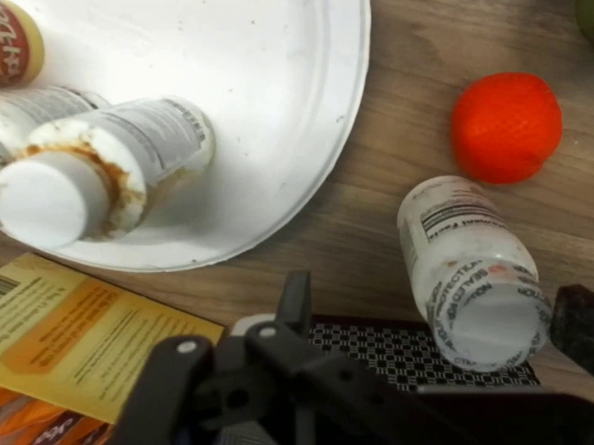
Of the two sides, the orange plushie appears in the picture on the right.
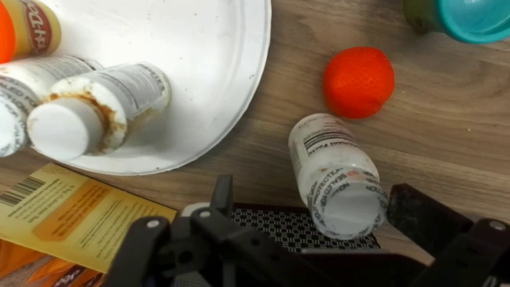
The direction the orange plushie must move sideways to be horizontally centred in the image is left.
